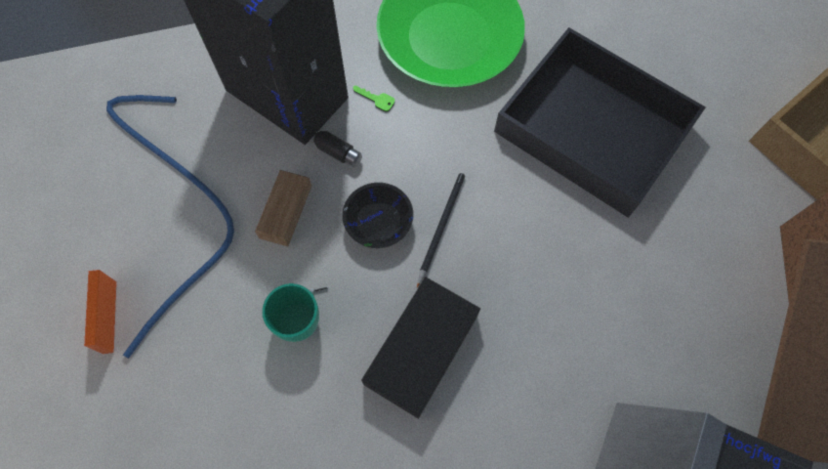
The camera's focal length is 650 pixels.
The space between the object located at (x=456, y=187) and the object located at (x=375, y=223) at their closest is 26mm.
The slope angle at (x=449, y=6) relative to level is 2°.
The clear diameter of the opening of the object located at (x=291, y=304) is 44mm.
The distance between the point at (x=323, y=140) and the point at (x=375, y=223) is 102mm.
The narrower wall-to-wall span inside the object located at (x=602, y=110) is 126mm.
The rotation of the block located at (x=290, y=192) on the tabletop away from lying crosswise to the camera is 74°.
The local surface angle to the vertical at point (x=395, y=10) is 56°.
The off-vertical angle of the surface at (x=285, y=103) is 0°.
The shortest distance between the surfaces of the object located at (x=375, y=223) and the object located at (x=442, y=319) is 46mm.
